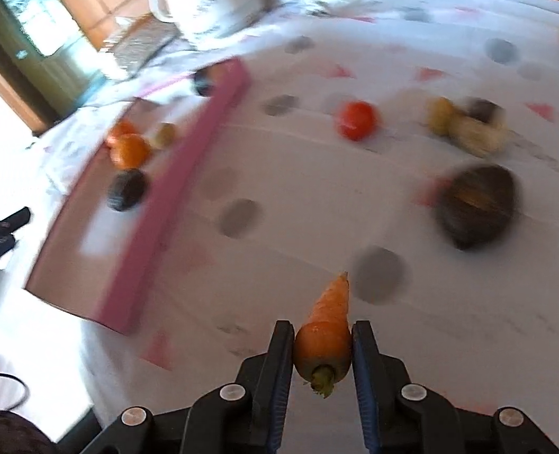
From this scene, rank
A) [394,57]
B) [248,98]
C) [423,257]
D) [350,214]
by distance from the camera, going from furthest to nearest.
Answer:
[248,98]
[394,57]
[350,214]
[423,257]

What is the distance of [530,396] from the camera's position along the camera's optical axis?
97 mm

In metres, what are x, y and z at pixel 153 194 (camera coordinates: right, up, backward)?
(-0.093, 0.024, -0.226)

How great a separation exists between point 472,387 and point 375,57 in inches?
11.31

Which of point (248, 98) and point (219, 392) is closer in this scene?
point (219, 392)

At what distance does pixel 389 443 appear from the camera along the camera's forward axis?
0.059m

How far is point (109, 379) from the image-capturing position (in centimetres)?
19.3

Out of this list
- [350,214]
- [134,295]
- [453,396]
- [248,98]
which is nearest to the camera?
[453,396]

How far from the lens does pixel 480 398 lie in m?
0.108

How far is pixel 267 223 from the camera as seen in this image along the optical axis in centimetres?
20.9

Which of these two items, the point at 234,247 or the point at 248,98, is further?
the point at 248,98

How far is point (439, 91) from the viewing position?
8.79 inches

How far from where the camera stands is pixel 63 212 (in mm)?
320

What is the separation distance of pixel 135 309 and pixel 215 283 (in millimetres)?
71

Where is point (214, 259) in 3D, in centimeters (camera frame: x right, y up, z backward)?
(-4.3, -2.1, -20.9)

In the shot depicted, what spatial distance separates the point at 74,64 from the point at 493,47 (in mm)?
4569

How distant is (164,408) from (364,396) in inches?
5.55

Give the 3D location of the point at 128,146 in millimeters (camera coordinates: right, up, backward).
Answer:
(-156, 82, -302)

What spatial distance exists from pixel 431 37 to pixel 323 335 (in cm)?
30.2

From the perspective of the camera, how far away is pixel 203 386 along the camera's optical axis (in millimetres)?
163

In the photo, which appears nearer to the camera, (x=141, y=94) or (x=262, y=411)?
(x=262, y=411)

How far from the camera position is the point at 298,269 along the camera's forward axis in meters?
0.182

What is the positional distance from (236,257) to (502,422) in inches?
6.74
